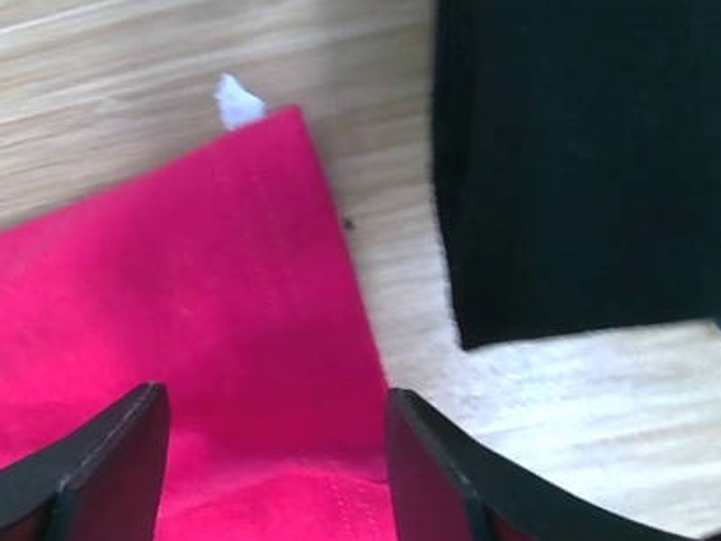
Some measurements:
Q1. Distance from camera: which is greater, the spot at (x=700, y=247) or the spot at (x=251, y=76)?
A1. The spot at (x=251, y=76) is deeper.

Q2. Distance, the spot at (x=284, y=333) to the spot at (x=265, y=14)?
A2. It comes to 7.8 cm.

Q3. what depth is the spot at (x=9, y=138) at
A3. About 16.9 cm.

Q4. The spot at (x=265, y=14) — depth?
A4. That's 16.9 cm.

